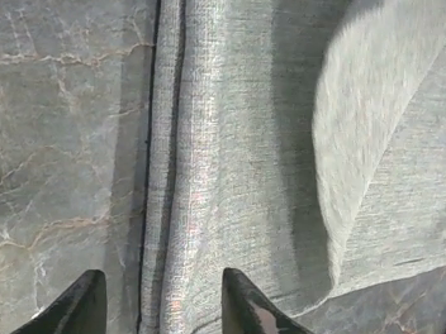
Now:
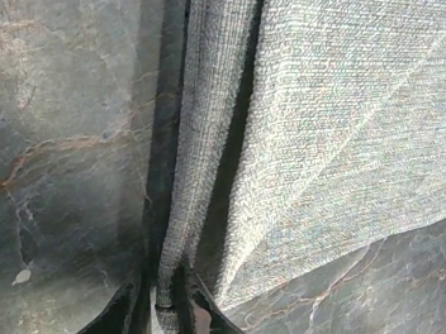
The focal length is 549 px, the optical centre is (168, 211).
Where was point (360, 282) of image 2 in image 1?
out of view
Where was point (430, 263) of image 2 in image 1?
[346, 332]
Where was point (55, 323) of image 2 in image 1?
out of view
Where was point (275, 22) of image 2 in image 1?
[202, 146]
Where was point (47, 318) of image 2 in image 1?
out of view
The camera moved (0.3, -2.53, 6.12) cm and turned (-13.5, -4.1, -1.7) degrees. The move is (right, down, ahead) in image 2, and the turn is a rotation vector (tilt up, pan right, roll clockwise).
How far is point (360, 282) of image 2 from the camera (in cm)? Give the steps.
Match in image 1: out of view, so can't triangulate
Estimated depth ~ 22.3 cm
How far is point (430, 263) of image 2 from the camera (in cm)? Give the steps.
Match in image 1: (346, 332)
Lens distortion: small
With the camera's turn undone = (346, 332) rotated by (13.5, 4.1, 1.7) degrees = (384, 208)
Parallax in y = 208 - 263 = -55 px
Pixels from centre = 208 - 211 = -3 px
Depth = (focal length * move down - pixels from centre * move ahead) / parallax = (549 * (-2.53) - (-3) * 6.12) / (-55) = (-1388.97 - (-18.36)) / (-55) = -1370.61 / (-55) = 24.9 cm
